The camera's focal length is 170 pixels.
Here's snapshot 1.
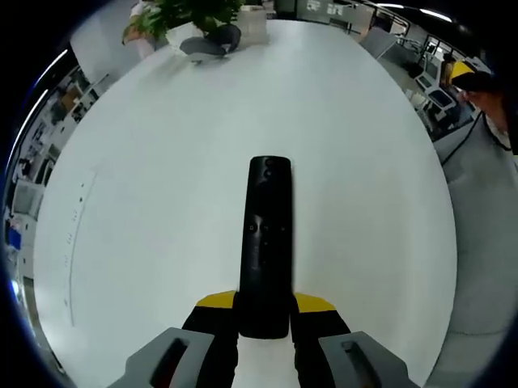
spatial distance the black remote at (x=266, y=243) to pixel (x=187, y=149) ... 5.8 in.
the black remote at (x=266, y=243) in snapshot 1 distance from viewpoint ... 4.6 in.
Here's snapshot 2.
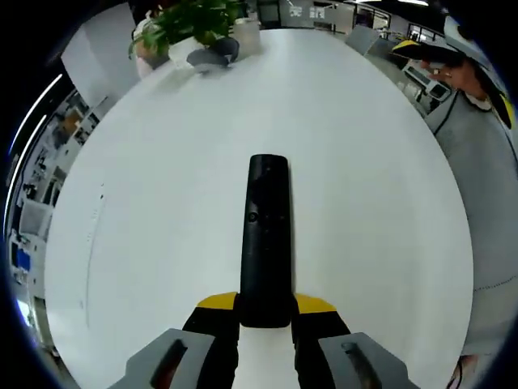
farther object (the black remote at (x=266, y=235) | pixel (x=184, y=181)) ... Pixel (x=184, y=181).
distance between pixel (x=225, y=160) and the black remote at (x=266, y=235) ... 4.3 in.
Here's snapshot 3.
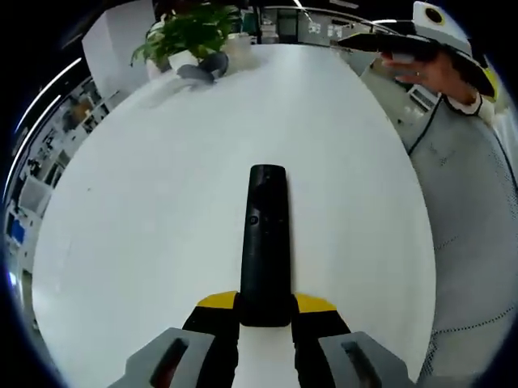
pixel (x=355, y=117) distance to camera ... 10.2 in.
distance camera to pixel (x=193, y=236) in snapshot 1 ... 5.7 in.
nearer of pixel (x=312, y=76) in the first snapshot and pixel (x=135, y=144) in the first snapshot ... Pixel (x=135, y=144) in the first snapshot.
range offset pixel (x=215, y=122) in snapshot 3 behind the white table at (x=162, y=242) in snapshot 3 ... 4.0 in.
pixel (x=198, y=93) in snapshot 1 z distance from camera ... 8.9 in.
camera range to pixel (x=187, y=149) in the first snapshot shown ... 7.1 in.
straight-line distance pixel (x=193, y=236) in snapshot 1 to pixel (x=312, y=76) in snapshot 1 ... 12.4 in.
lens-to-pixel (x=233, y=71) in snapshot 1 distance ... 9.9 in.
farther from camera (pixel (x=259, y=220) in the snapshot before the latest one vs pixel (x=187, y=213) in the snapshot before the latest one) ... Pixel (x=187, y=213) in the snapshot before the latest one.
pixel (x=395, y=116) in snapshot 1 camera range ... 8.1 in.
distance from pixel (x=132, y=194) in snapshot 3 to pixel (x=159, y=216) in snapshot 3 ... 3.1 in.
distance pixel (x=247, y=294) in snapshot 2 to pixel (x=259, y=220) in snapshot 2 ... 2.2 in.
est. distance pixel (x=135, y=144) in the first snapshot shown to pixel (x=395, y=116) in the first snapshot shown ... 17.1 in.
